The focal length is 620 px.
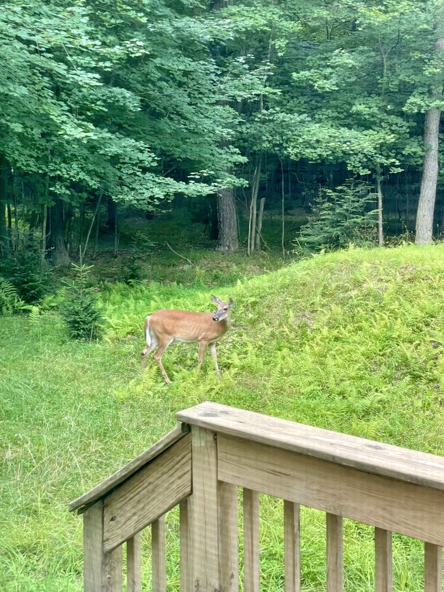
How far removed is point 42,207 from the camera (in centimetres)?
1363

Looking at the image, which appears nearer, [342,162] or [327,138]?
[327,138]

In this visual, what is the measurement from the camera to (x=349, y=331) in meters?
7.62

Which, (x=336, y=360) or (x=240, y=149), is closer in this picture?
(x=336, y=360)

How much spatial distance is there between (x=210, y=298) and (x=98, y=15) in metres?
6.16

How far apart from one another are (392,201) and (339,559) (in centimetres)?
2208

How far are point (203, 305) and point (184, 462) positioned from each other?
8278 millimetres

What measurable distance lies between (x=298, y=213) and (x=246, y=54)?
21.5 feet

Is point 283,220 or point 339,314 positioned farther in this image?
point 283,220

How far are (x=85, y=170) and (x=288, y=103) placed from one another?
28.8ft

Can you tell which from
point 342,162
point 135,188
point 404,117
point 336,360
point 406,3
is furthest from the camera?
point 342,162

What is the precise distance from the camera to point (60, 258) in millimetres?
15789

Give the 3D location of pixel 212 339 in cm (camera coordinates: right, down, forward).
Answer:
(-12, 50, 724)

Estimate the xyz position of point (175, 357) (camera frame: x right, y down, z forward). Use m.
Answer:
(-0.58, 0.77, 7.78)

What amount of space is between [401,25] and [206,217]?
9391 millimetres

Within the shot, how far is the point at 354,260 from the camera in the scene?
9656mm

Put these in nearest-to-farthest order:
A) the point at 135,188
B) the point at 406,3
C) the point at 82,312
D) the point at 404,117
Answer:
the point at 82,312 < the point at 135,188 < the point at 406,3 < the point at 404,117

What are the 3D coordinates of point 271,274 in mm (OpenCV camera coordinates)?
(874, -386, 10938)

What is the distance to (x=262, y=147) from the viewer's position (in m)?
17.4

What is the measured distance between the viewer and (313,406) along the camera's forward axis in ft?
19.7

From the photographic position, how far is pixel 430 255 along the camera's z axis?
9.62 metres

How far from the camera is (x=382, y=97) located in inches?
683

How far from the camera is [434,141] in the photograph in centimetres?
1769
